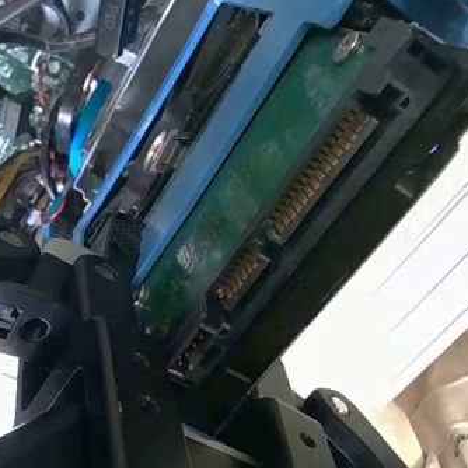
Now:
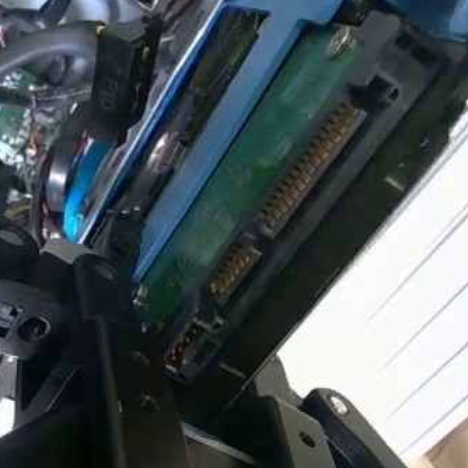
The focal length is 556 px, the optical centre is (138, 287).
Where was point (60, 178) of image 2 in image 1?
[67, 118]
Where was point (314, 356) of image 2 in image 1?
hidden
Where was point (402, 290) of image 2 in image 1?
hidden
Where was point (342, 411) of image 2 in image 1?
on the gripper
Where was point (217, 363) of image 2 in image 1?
moved
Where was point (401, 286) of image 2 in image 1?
hidden
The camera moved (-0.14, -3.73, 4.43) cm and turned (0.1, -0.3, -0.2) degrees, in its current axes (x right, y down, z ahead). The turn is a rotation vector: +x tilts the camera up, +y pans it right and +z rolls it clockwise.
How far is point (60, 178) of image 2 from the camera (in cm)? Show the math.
Same point in image 1: (67, 118)
Lens distortion: small
Corrected for the turn = (67, 118) rotated by (-0.1, 0.3, 0.2) degrees = (71, 119)
Shift in y = 119 - 178 = -59 px
Pixels from centre = 119 - 287 = -168 px
Depth = (focal length × move down - pixels from centre × move ahead) / shift = (556 × (-3.73) - (-168) × 4.43) / (-59) = (-2073.88 - (-744.24)) / (-59) = -1329.64 / (-59) = 22.5 cm
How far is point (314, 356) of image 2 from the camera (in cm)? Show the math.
Same point in image 1: hidden, so can't triangulate
Depth by eye ≈ 41.4 cm
